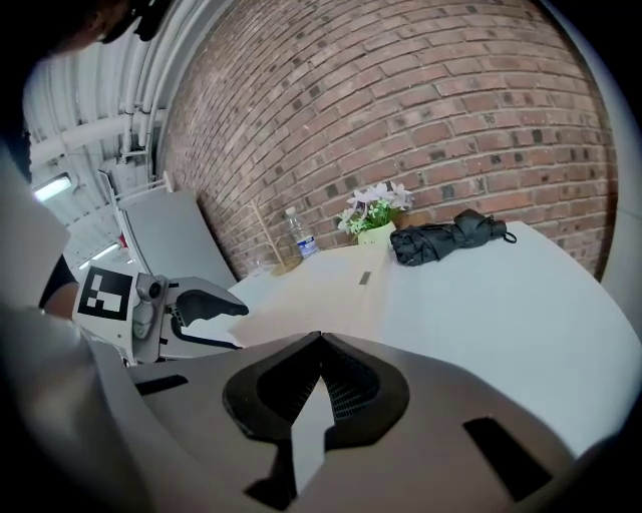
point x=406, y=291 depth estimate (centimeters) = 25.1
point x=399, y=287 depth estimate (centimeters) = 27.0
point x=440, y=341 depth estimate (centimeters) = 14.6
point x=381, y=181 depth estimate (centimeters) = 42.5
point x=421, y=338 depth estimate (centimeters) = 16.3
